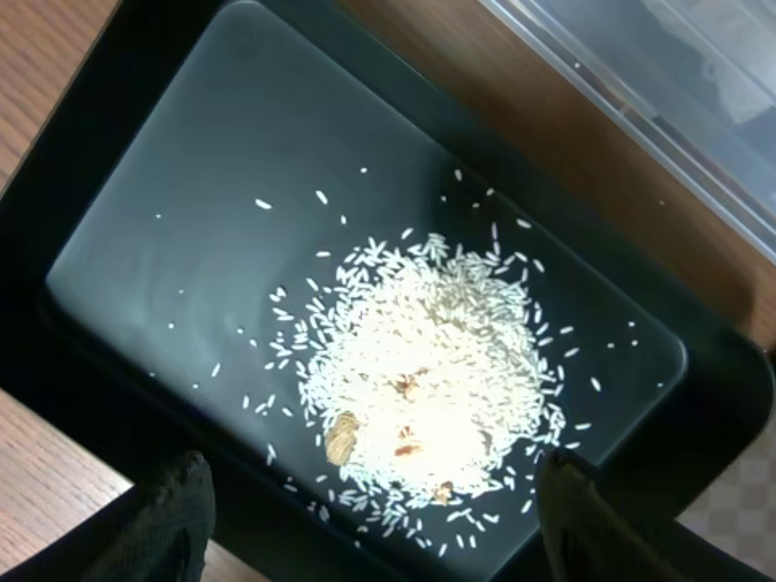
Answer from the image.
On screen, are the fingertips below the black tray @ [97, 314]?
Yes.
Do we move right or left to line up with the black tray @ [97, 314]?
Left, judging by the image.
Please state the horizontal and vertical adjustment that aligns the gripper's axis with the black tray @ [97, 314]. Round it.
It's 12 cm left and 4 cm down in the gripper's frame.
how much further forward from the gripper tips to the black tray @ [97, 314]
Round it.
That'd be 13 cm.
